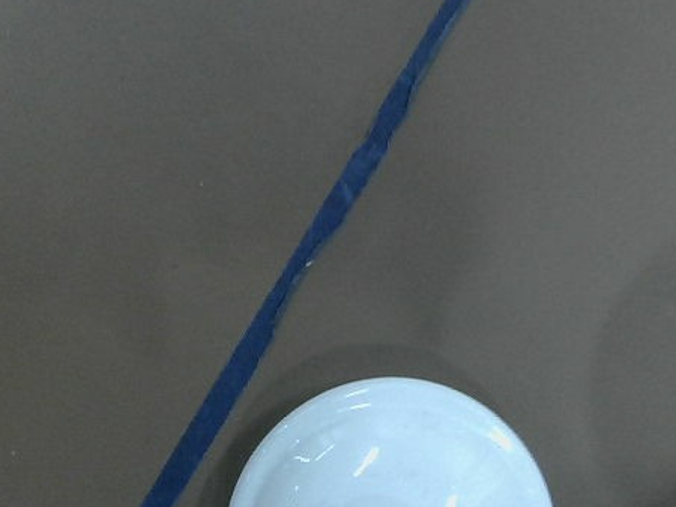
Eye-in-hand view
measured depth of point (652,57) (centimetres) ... 23.5
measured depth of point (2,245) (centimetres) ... 23.9
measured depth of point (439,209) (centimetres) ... 23.5
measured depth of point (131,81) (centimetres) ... 24.0
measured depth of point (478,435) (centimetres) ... 22.0
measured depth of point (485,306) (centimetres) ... 23.3
